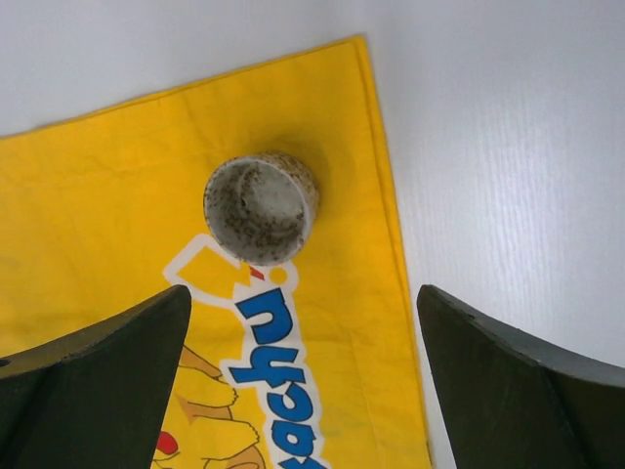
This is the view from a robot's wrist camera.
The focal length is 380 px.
> Estimate depth: the surface at column 586, row 211.
8.6 inches
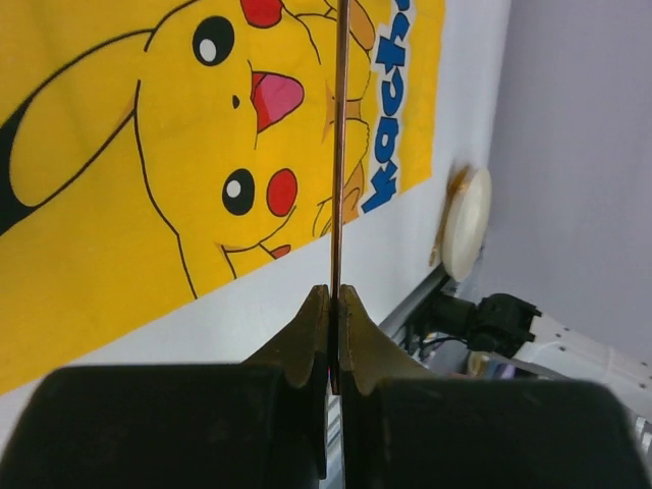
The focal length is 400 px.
> Estimate depth: the surface at column 237, row 176.
9.6 inches
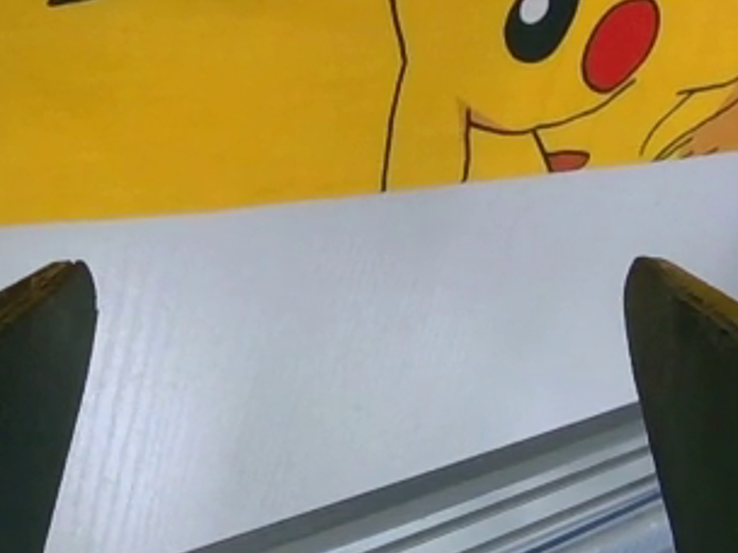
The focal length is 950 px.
> Estimate depth: the surface at column 18, row 529.
4.8 inches
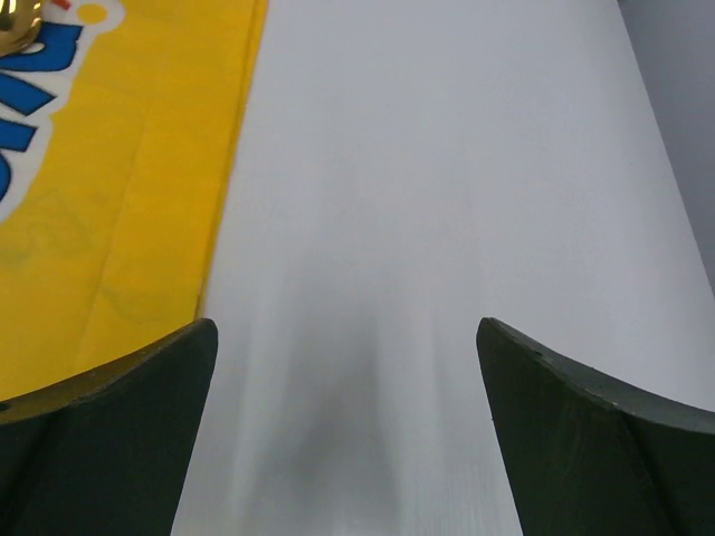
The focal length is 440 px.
> Estimate depth: the surface at column 89, row 226.
8.0 inches
